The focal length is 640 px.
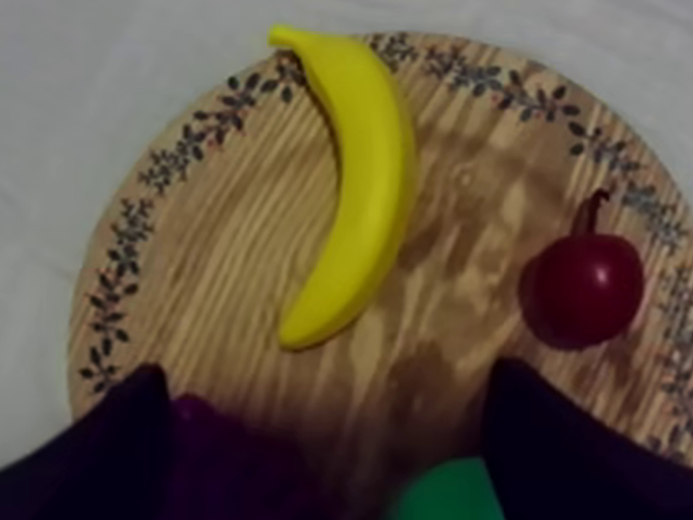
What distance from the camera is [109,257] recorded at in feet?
1.029

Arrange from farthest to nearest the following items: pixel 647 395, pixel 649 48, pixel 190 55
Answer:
1. pixel 190 55
2. pixel 649 48
3. pixel 647 395

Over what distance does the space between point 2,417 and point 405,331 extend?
9.14 inches

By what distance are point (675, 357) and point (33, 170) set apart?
14.45 inches

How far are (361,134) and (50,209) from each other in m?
0.187

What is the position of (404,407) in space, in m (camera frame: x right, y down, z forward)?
(0.028, 0.070, 0.296)

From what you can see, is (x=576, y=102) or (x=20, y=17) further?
(x=20, y=17)

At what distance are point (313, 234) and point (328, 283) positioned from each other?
0.139ft

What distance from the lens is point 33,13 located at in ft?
1.208

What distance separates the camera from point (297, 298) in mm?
310

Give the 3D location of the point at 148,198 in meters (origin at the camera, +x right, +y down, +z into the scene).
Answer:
(-0.102, -0.032, 0.318)

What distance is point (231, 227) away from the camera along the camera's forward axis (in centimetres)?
31.7

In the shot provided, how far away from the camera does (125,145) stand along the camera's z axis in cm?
33.9

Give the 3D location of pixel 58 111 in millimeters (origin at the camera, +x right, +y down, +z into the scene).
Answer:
(-174, -91, 350)

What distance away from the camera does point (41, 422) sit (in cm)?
31.5

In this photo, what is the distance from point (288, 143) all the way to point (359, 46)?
6.2cm

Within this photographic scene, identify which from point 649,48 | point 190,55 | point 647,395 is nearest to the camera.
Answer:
point 647,395

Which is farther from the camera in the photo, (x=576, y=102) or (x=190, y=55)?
(x=190, y=55)

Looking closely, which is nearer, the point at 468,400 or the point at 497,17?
the point at 468,400

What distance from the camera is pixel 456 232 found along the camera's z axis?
308mm

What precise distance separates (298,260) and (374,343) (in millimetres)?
55

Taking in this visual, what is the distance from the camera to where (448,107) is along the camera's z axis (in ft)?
1.032

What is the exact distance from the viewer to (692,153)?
298mm
